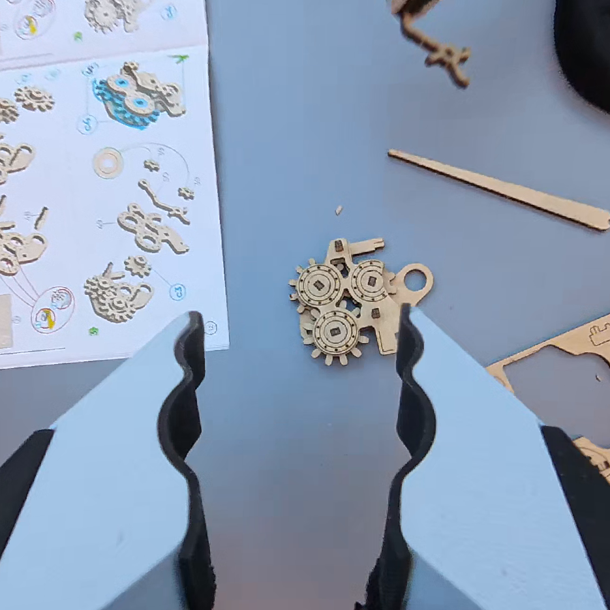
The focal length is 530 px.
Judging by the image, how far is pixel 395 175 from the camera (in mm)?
256

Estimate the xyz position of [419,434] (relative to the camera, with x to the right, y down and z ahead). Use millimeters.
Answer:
(22, 25, 97)

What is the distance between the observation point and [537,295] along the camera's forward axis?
0.784ft

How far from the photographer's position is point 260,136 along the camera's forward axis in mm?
265

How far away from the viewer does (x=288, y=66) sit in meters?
0.271

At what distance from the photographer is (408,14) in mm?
188

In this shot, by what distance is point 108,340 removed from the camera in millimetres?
249

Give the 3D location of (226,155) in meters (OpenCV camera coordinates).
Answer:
(-0.038, -0.070, 0.264)

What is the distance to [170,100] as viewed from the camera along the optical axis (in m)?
0.264

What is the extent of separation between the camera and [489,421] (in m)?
0.091

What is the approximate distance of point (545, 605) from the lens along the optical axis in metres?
0.060

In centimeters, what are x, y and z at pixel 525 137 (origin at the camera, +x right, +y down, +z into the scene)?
(10.3, -7.6, 25.5)

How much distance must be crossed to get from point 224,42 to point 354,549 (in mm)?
250
